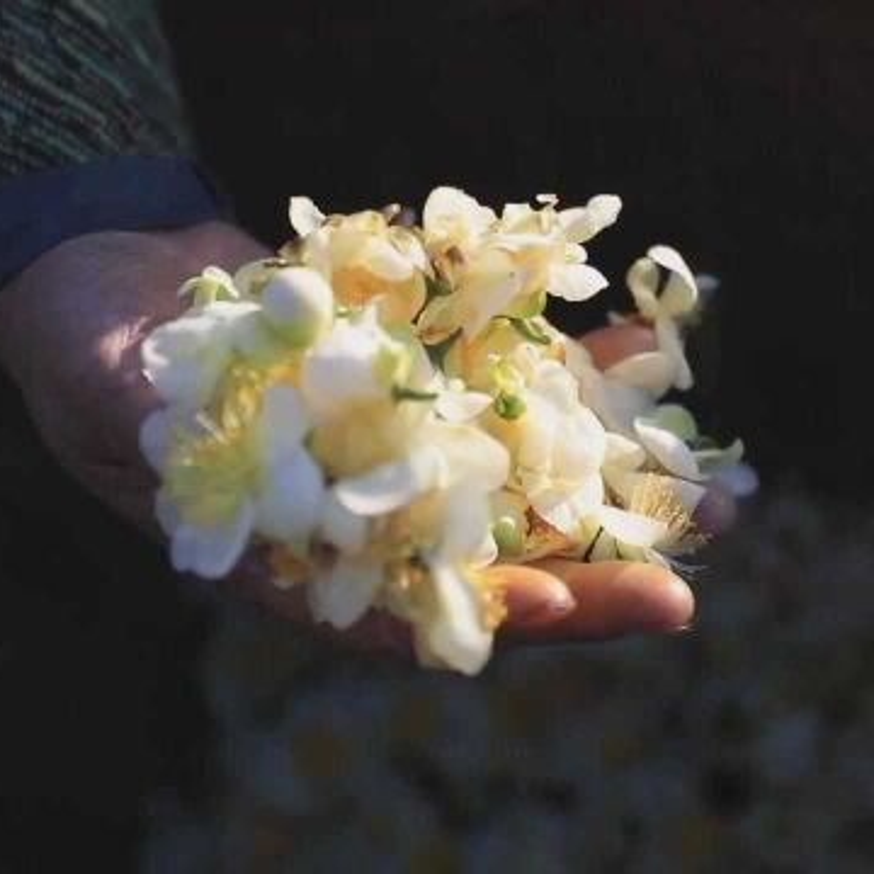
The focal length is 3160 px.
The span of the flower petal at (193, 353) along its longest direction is 0.024 m.
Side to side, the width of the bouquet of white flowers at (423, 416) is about 0.119 m.
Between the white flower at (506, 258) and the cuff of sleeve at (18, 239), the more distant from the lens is the cuff of sleeve.
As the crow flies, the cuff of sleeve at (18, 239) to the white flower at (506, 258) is 0.174 m.
